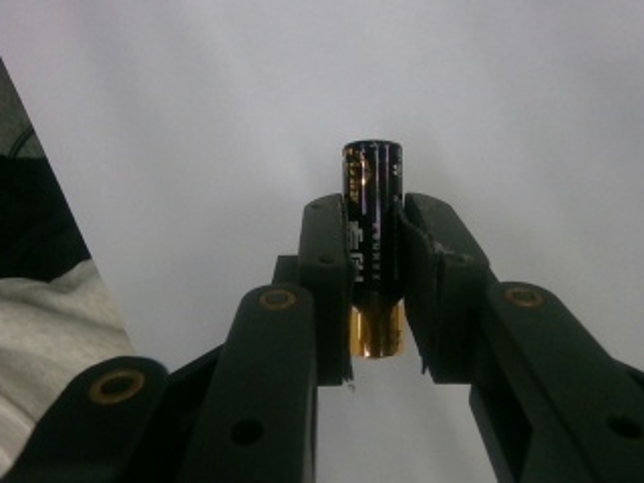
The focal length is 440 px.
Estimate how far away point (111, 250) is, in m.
0.133
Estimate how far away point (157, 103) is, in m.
0.135
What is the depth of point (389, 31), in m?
0.131
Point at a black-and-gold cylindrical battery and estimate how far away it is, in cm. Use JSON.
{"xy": [369, 155], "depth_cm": 9.2}
